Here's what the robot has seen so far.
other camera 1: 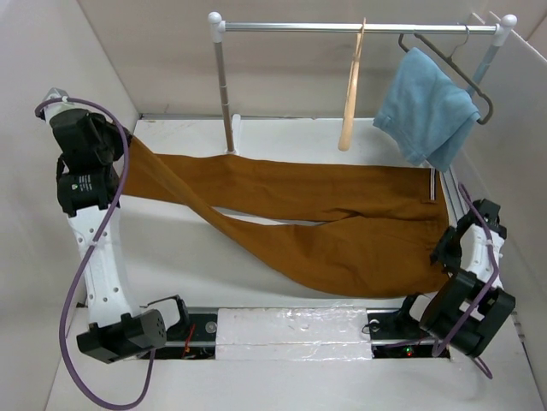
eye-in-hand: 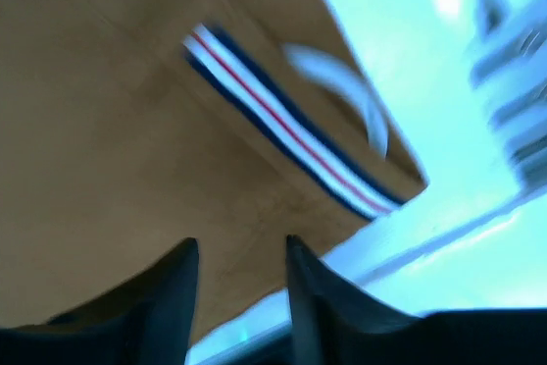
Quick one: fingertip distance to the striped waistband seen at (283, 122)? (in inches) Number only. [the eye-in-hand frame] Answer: 2.4
